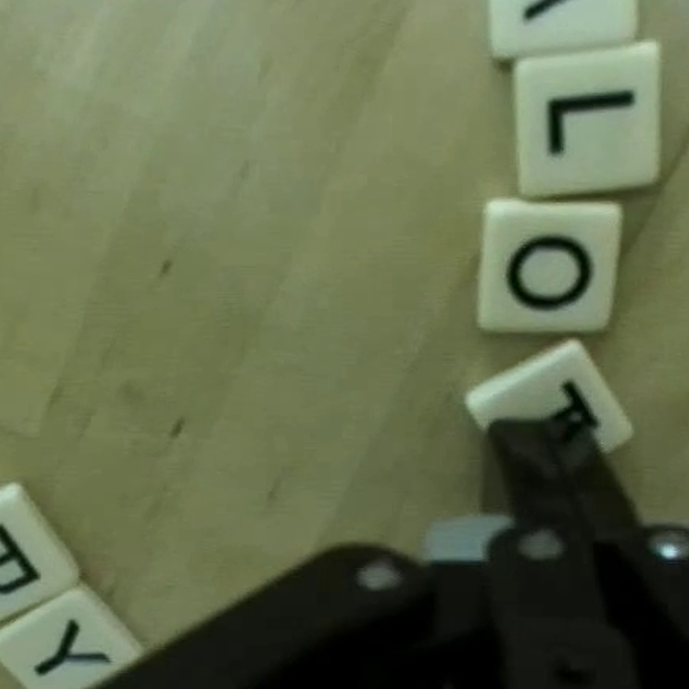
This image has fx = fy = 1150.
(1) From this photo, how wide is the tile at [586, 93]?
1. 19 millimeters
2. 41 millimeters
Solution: 1
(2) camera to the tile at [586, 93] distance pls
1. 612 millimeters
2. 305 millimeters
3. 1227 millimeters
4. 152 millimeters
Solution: 4
